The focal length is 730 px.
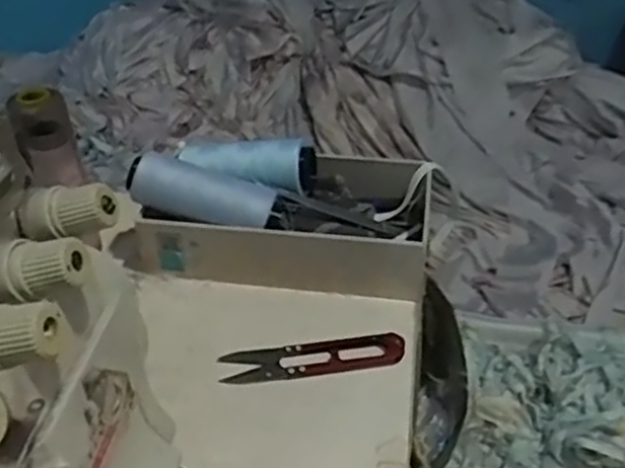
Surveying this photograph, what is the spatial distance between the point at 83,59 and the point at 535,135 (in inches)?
56.03

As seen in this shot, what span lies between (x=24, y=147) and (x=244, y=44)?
1.71m

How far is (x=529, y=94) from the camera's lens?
258.2 cm

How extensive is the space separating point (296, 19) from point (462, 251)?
0.88 meters

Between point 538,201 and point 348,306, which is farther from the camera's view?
point 538,201

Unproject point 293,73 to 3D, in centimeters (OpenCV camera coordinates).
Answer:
(-5.4, -46.5, 211.5)

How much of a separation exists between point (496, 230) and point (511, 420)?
120.1 cm

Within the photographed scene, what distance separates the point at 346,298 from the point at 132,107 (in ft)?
5.73

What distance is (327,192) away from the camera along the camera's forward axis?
579 millimetres

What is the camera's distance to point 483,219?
203.4cm

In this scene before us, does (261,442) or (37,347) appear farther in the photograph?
(261,442)

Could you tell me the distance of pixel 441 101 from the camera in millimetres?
2313

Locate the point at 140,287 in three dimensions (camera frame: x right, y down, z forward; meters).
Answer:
(-0.127, 0.039, 0.538)

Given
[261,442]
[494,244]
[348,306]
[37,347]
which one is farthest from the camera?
[494,244]

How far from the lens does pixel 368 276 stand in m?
0.52

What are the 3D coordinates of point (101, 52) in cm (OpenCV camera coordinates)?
(-62.5, -54.1, 216.1)

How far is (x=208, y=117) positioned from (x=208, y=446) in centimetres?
175.6

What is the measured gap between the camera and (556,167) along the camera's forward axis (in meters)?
2.24

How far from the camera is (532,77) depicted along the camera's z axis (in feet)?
8.73

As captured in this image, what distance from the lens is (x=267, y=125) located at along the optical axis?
212.3cm

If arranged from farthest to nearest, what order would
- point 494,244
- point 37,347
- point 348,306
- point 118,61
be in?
point 118,61 > point 494,244 > point 348,306 > point 37,347

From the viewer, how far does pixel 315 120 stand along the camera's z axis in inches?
80.69

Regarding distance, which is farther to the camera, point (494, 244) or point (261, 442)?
point (494, 244)
